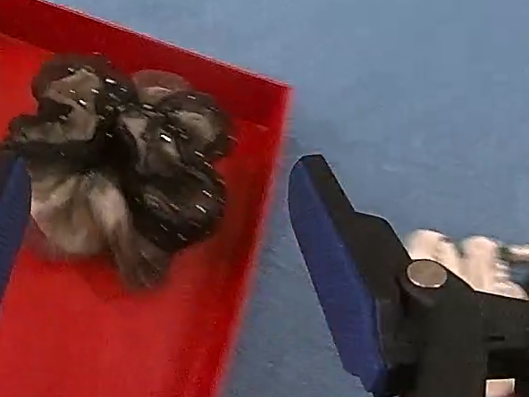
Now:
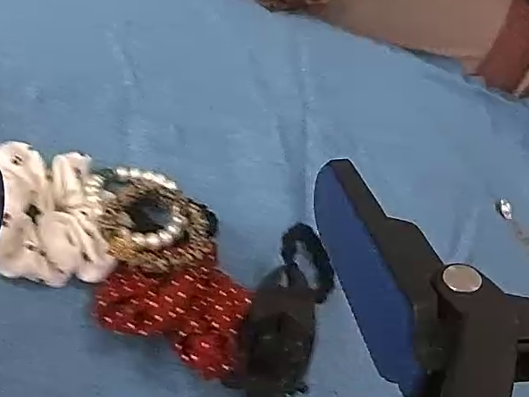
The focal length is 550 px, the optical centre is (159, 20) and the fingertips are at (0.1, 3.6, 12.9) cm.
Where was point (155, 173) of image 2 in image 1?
out of view
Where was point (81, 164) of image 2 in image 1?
[489, 252]
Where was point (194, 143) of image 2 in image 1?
out of view
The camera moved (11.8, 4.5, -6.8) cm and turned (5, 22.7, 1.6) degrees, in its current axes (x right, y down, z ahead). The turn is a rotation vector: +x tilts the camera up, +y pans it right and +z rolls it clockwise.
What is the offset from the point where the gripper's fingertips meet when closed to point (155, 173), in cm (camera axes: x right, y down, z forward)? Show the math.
In image 1: out of view, so can't triangulate
Estimated depth ≈ 34.1 cm
Right of the camera ≈ -0.3 cm
Down from the camera ≈ 9.8 cm
From the fingertips = (right, down, depth) - fingertips = (-0.3, 9.8, 34.1) - (0.1, 3.6, 12.9) = (-0.4, 6.2, 21.2) cm
Between the fingers? no
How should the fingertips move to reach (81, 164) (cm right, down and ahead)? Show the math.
In image 1: (489, 252)
Lens distortion: too large to triangulate
Estimated depth ≈ 31.3 cm
Right of the camera ≈ -4.5 cm
Down from the camera ≈ 8.5 cm
From the fingertips = (right, down, depth) - fingertips = (-4.5, 8.5, 31.3) - (0.1, 3.6, 12.9) = (-4.6, 4.9, 18.4) cm
Between the fingers? no
